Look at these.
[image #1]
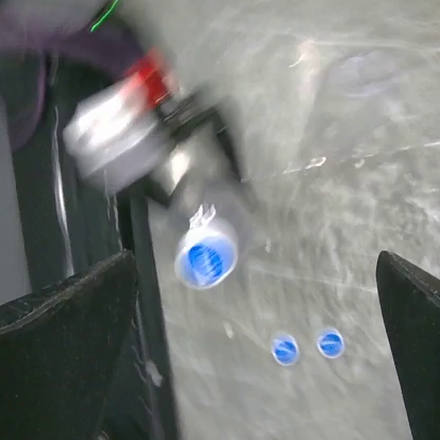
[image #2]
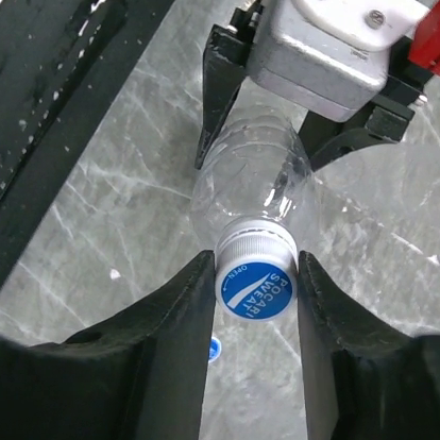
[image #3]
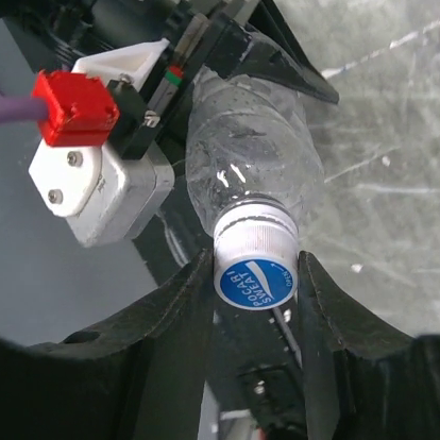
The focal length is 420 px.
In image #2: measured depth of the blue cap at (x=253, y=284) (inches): 5.5
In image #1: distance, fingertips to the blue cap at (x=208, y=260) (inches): 3.2
